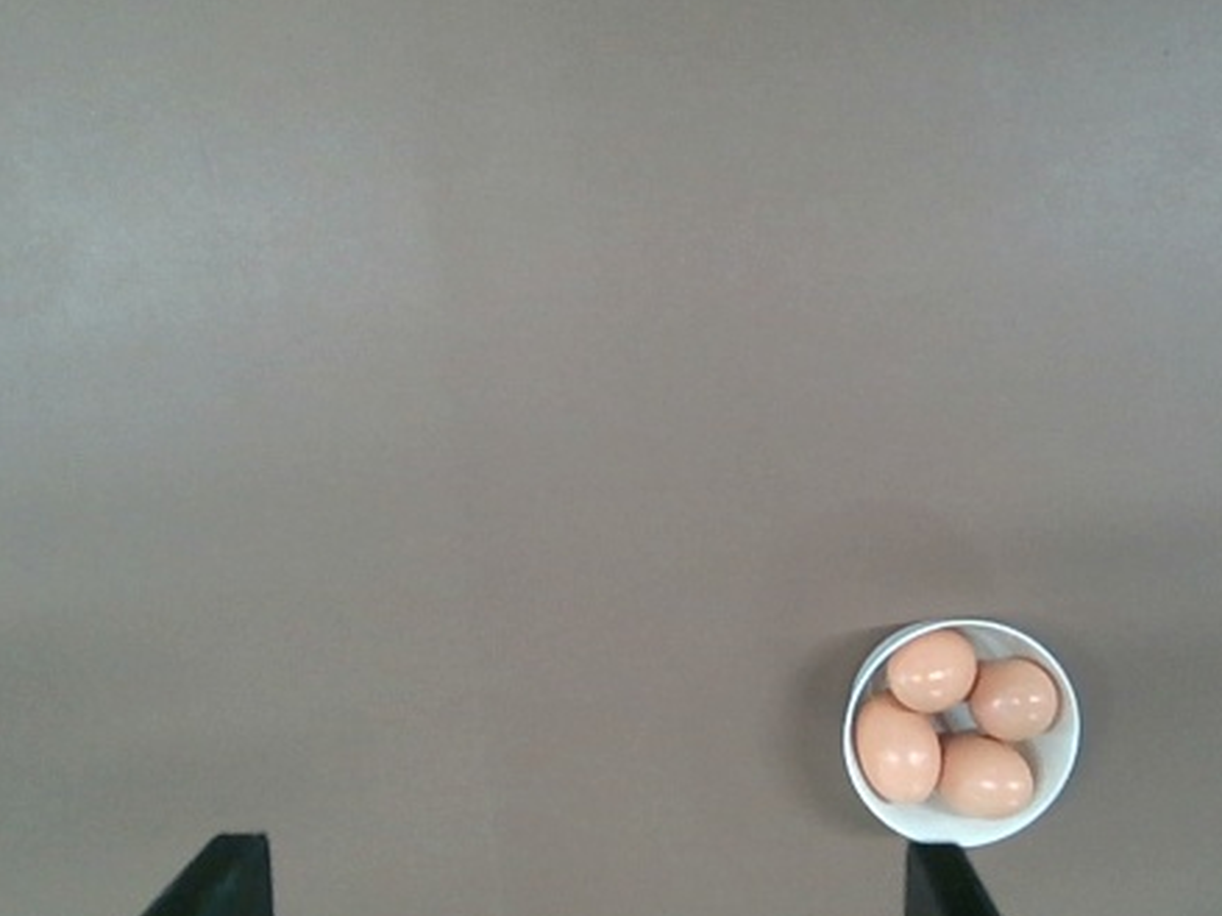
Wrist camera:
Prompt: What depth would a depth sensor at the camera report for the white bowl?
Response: 54.5 centimetres.

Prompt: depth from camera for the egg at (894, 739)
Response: 53.3 centimetres.

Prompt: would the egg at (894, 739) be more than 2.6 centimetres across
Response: Yes.

